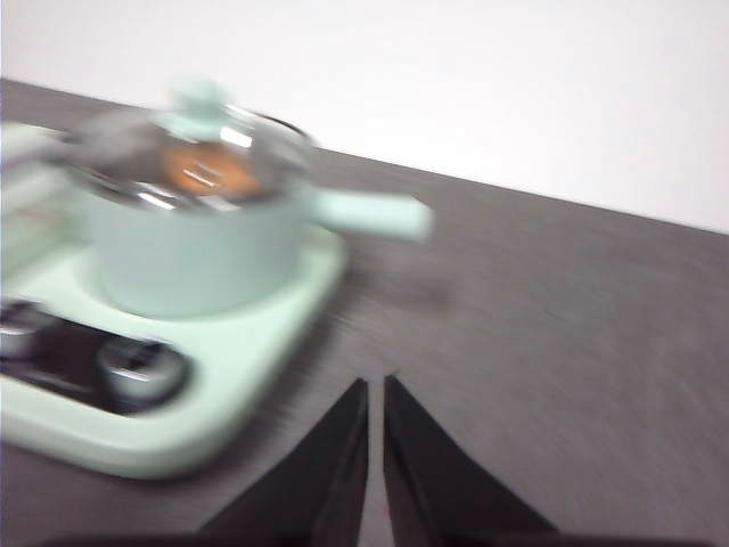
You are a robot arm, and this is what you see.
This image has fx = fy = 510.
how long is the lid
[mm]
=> 150
